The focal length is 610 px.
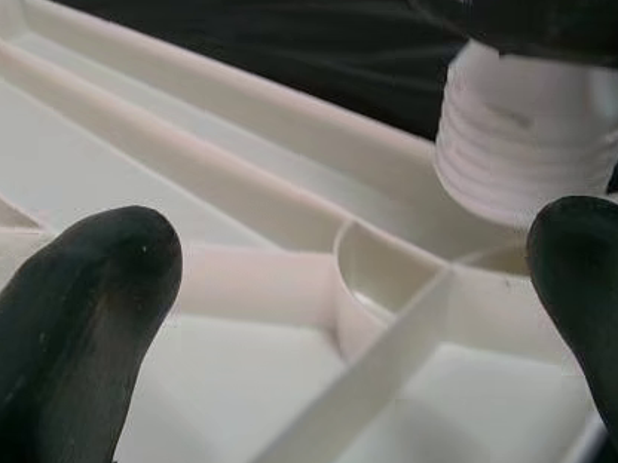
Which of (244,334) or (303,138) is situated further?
(303,138)

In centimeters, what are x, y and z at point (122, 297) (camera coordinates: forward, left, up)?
(8.1, 2.5, -0.9)

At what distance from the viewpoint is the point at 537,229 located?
9.7 cm

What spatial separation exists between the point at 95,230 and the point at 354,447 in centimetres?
9.5

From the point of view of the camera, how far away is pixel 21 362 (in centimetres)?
6.0

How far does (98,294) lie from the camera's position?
0.074 meters

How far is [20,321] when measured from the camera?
0.211ft

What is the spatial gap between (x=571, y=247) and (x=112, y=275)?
6.4cm

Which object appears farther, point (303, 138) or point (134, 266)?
point (303, 138)

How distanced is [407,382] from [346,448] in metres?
0.026

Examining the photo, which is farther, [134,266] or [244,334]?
[244,334]

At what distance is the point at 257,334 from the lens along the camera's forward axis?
7.29 inches

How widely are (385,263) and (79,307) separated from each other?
0.421 ft

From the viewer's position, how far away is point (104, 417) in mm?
74

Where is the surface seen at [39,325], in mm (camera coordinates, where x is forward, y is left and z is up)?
(64, 29, -10)

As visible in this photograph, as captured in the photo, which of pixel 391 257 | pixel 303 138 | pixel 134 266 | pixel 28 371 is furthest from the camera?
pixel 303 138

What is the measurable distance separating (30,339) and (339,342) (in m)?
0.123

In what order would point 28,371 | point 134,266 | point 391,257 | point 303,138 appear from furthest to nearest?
point 303,138, point 391,257, point 134,266, point 28,371

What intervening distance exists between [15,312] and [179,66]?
0.266 metres

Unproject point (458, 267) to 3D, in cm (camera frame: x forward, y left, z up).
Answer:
(17.3, -4.2, -1.0)

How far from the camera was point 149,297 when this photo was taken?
0.089 m

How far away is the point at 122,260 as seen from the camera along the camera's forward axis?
82mm

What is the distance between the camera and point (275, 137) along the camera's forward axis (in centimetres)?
27.5
